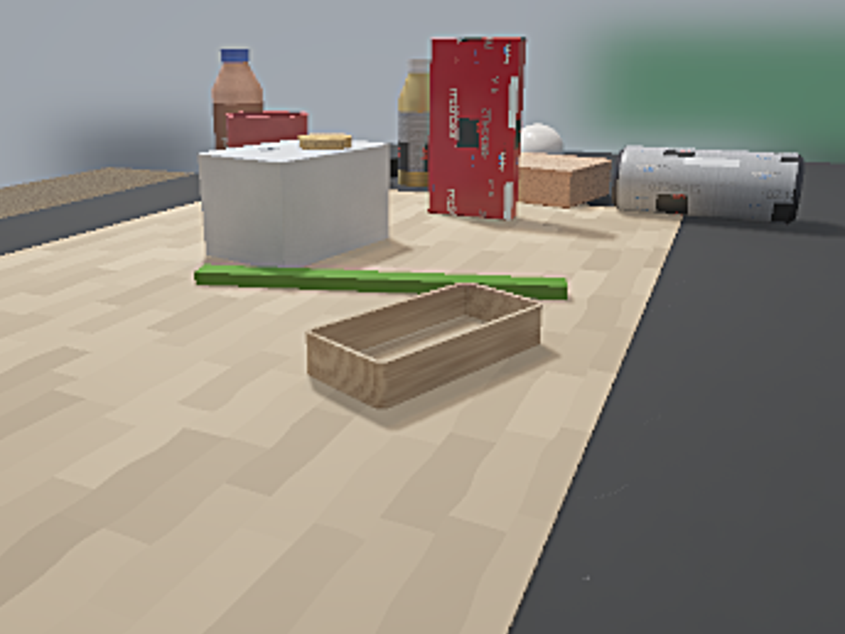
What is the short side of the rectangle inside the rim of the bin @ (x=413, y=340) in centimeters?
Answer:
4.4
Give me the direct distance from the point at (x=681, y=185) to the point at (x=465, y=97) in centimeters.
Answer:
18.1
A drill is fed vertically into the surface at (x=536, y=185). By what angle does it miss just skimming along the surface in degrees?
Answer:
0
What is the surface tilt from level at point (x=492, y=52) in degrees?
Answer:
90
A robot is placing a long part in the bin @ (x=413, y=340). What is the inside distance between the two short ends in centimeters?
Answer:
9.8
